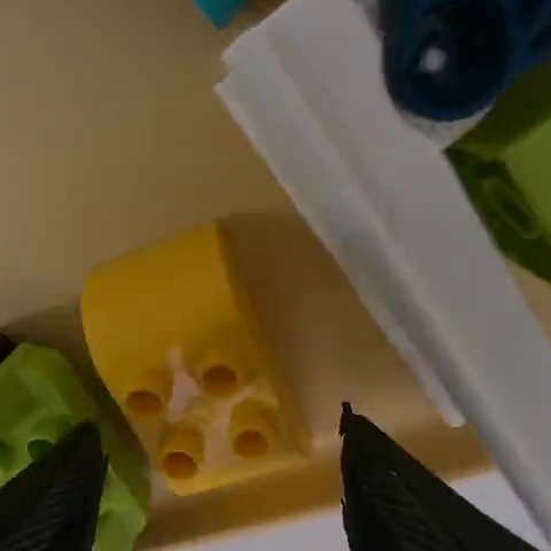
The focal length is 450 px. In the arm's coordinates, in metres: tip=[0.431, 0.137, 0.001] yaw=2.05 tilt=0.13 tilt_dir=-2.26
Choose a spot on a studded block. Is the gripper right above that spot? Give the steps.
Studded block: at (188, 357)
Where the gripper would land: (223, 438)
Gap right in the picture ~ -0.007 m
Gap up in the picture ~ 0.019 m
Picture right, in the arm's axes = (cos(yaw), sin(yaw)) = (cos(2.05), sin(2.05)) = (-0.461, 0.887)
Picture up, in the arm's axes = (-sin(yaw), cos(yaw)) = (-0.887, -0.461)
Move = gap right * picture right + gap up * picture up = -0.007 * (-0.461, 0.887) + 0.019 * (-0.887, -0.461) = (-0.014, -0.015) m
New position = tip + move = (0.431, 0.137) + (-0.014, -0.015) = (0.417, 0.122) m
Distance to move = sqrt((-0.014)**2 + (-0.015)**2) = 0.021 m
Lined up (within 0.02 m)? 0.021 >= 0.02, so no
